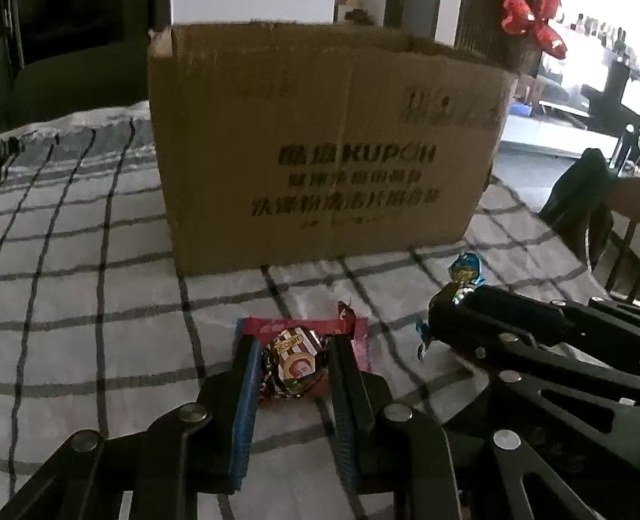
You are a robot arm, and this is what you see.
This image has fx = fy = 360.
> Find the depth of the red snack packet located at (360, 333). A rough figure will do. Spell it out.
Twenty centimetres.
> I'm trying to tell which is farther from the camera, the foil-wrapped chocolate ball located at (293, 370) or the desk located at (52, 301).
The desk.
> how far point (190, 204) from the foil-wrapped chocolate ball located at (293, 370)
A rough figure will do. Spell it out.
Twelve centimetres.
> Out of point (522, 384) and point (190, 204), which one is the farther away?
Point (190, 204).
